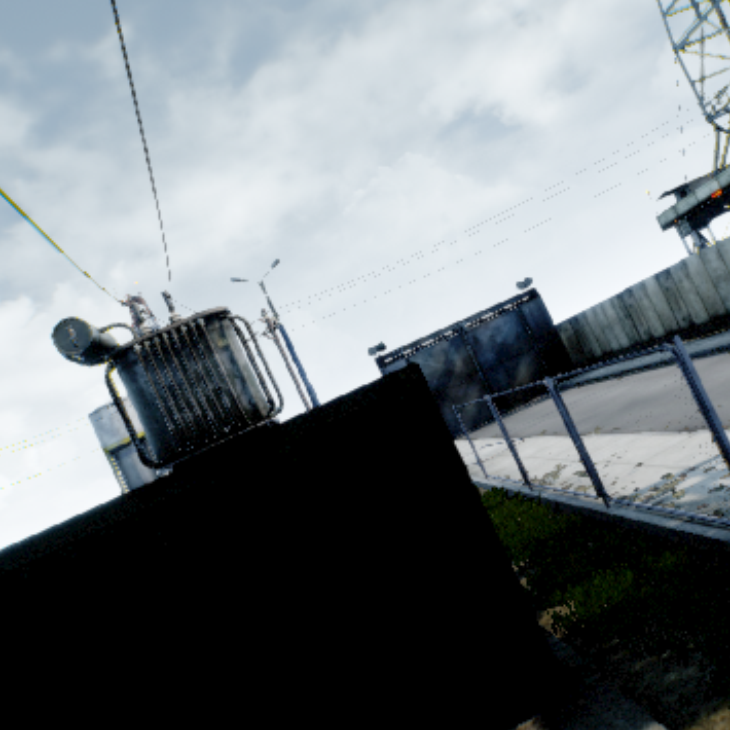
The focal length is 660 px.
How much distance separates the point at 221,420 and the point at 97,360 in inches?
139

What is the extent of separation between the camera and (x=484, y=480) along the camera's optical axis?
57.9ft

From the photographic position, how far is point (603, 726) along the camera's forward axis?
4559 millimetres

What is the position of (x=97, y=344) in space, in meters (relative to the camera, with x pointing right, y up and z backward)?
(-5.76, 0.40, -14.90)

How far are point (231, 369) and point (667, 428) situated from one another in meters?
9.83

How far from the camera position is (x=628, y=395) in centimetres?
2221

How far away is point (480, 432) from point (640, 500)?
84.3 feet

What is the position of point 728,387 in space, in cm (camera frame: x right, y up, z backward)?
(894, -59, -1542)

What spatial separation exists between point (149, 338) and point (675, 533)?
1142 centimetres

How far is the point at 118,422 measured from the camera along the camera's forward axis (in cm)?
5211

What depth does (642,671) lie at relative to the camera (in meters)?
5.34

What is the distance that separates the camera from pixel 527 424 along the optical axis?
2798 cm

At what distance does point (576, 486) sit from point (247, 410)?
7.25 metres

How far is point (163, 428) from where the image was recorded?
48.2 feet

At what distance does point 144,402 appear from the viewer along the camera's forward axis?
14783mm

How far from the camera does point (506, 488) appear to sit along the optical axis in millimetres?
14836

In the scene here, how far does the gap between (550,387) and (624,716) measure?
19.2 ft

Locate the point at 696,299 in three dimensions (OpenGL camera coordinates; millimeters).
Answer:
(14333, 2777, -27392)
